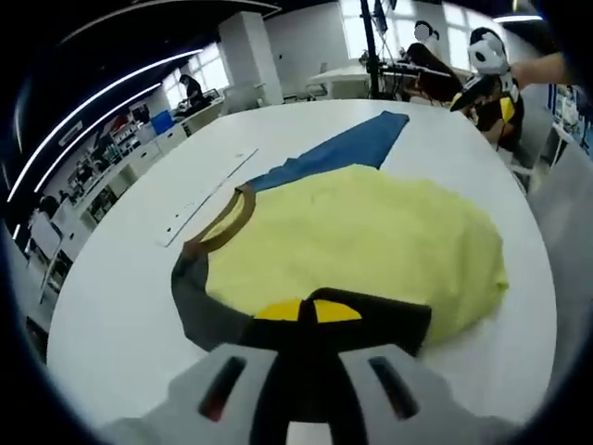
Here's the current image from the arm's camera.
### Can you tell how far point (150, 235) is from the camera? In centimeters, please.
28.7 centimetres

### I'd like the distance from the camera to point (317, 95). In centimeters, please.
261.7 centimetres

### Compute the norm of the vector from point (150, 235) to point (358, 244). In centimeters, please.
36.5 centimetres

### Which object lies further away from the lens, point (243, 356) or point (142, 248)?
Point (142, 248)

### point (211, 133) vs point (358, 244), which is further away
Point (211, 133)

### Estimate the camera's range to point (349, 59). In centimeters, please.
330.5 centimetres

